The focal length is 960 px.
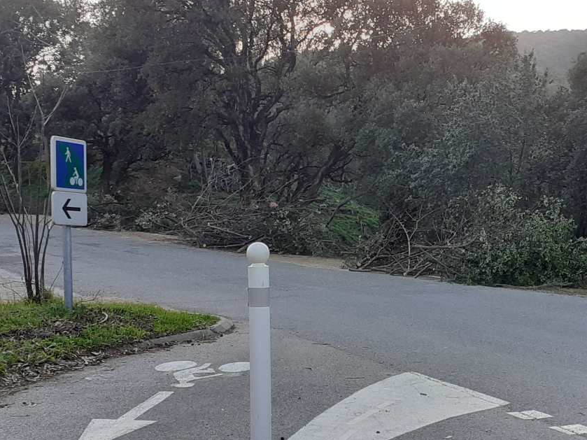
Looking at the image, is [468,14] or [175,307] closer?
[175,307]

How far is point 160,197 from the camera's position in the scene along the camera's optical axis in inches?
1373

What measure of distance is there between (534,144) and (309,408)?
19.5 metres

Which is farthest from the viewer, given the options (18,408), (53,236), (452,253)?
(53,236)

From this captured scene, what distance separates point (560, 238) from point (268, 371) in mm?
14991

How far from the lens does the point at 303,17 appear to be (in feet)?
115

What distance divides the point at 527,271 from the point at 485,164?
5.81 metres

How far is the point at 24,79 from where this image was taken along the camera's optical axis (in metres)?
43.3

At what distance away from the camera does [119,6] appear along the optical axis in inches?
1364

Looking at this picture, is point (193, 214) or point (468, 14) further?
point (468, 14)

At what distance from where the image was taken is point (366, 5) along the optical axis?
3423cm

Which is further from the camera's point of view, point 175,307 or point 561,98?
point 561,98

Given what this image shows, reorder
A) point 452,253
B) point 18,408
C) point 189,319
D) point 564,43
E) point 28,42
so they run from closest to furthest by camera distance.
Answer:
1. point 18,408
2. point 189,319
3. point 452,253
4. point 28,42
5. point 564,43

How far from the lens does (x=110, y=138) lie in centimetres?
4249

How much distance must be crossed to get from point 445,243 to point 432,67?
12539 millimetres

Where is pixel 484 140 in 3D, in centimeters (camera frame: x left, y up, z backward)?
(-482, 202, -2389)

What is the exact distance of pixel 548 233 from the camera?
19.1 meters

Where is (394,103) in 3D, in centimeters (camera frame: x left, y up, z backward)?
(-315, 362, -2982)

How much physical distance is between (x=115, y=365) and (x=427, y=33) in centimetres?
2635

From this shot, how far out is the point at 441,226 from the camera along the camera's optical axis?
2175 centimetres

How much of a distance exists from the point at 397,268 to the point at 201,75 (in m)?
16.0

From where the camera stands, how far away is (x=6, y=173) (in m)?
13.7

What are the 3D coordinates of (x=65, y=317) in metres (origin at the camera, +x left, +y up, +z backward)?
(2.47, -1.08, -11.13)
